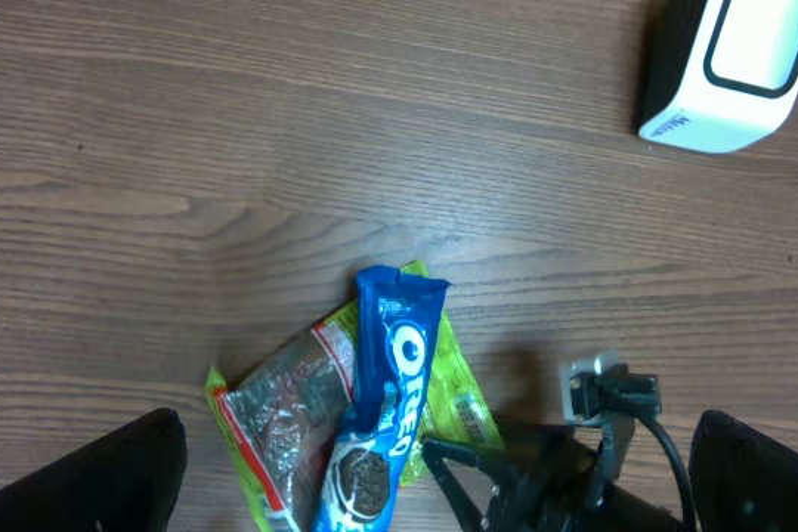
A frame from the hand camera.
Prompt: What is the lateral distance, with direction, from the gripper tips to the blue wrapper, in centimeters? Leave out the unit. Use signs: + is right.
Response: -1.7

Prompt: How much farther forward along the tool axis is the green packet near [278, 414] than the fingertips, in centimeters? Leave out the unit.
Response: 15.8

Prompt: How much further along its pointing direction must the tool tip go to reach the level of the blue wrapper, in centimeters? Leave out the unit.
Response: 17.9

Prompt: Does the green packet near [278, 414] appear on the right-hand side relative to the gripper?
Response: no

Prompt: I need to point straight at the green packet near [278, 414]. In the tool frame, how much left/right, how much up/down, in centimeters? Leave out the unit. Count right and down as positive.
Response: -9.5, 14.3

